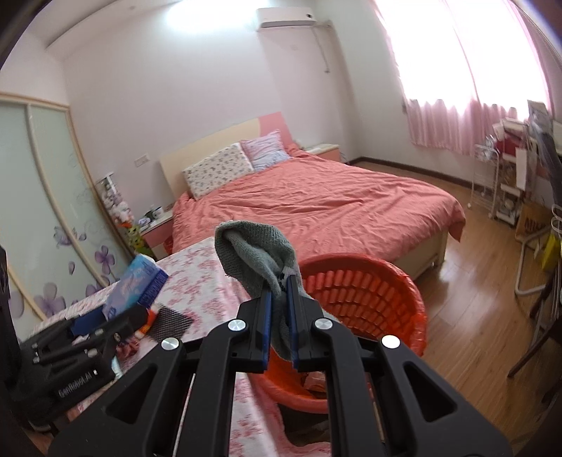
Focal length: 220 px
quick check: pixel (360, 96) or pixel (126, 76) closer to cam?
=> pixel (126, 76)
What distance separates pixel (126, 76) from pixel (364, 289), in metres? Just the number.
=> 2.80
Between pixel (195, 135) and pixel (174, 256), what's the distance, in metres? Just the number.
=> 1.95
Is pixel (174, 256) located more distant from the camera compared to pixel (160, 213)? True or false?
=> False
